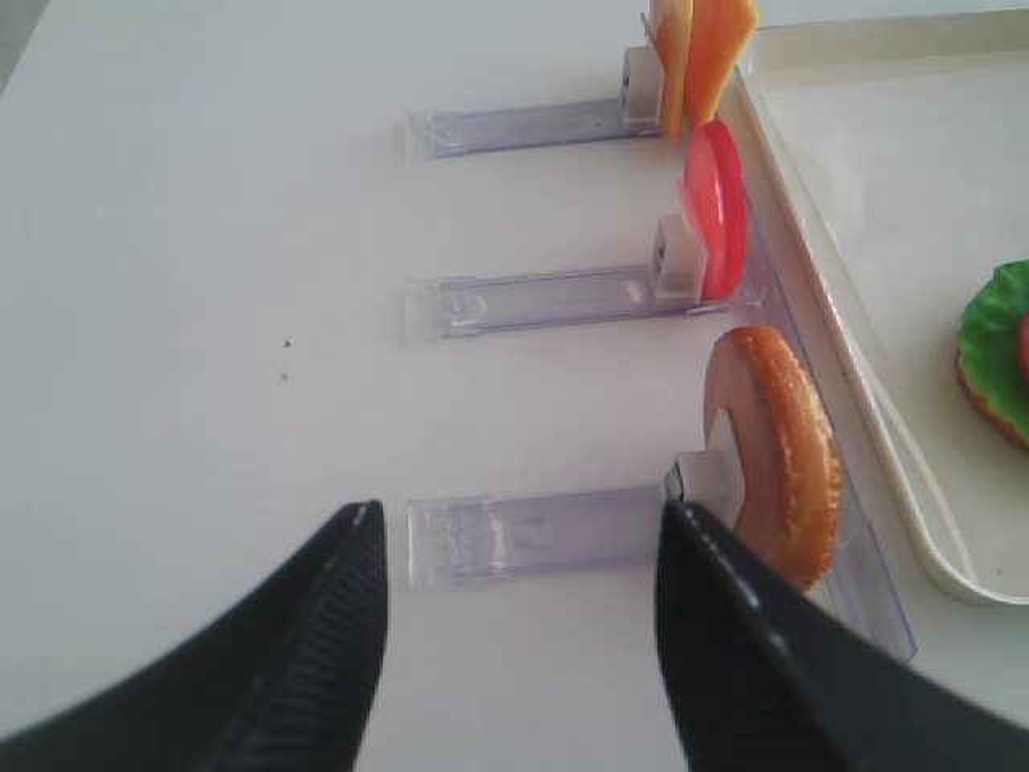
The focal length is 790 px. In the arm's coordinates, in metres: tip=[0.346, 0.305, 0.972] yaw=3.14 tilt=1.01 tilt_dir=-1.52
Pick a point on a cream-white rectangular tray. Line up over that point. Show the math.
Cream-white rectangular tray: pixel (838, 304)
Where the gripper would land: (567, 763)
Offset right in the image ≈ 0.144 m
Offset up in the image ≈ 0.199 m
Image right, in the arm's axes = (cos(yaw), sin(yaw)) = (cos(3.14), sin(3.14)) = (-1.000, 0.002)
Image up, in the arm's axes = (-sin(yaw), cos(yaw)) = (-0.002, -1.000)
Move = offset right × image right + offset up × image up = 0.144 × (-1.000, 0.002) + 0.199 × (-0.002, -1.000) = (-0.144, -0.199) m
Goal = tip + move = (0.346, 0.305) + (-0.144, -0.199) = (0.202, 0.106) m
Length of the move = √((-0.144)² + (-0.199)²) = 0.246 m
Lined up before moving (within 0.02 m)? 0.246 ≥ 0.02, so no
